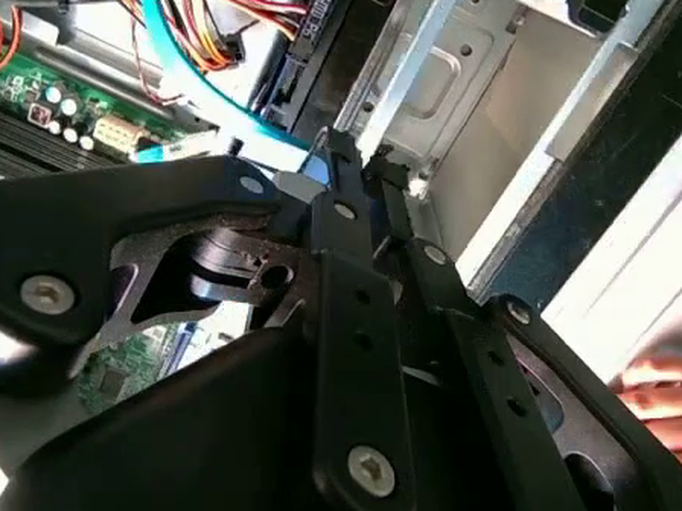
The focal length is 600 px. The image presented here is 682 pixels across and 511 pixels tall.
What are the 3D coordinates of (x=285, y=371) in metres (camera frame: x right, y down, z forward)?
(-0.008, 0.016, 0.083)

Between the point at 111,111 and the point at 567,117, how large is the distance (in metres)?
0.247

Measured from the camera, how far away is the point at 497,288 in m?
0.173

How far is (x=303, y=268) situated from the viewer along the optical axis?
0.335ft

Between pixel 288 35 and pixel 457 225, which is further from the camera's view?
pixel 457 225

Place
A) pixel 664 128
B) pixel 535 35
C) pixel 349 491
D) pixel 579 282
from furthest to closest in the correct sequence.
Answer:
pixel 579 282
pixel 535 35
pixel 664 128
pixel 349 491

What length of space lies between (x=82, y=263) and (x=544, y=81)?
0.205 m

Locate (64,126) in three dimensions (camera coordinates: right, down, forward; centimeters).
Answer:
(-14.9, -6.9, 31.5)

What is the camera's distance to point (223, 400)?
0.242 ft

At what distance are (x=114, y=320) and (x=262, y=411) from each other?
1.30 inches

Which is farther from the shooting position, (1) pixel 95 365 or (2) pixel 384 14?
(1) pixel 95 365

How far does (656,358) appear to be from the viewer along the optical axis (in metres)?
0.394

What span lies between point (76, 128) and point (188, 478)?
298 mm

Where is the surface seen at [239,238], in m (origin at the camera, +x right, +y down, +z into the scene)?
(-0.018, -0.003, 0.107)

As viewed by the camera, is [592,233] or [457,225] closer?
[592,233]

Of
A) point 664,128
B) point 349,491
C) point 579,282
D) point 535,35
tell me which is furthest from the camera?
point 579,282

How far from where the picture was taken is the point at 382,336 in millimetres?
87

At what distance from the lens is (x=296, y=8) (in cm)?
15.4

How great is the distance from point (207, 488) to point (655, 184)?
0.347 metres

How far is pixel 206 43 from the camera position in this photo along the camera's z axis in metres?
0.249

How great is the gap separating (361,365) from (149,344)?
34.2 cm

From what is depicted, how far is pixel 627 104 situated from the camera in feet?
0.481

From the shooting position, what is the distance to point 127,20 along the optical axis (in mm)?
307
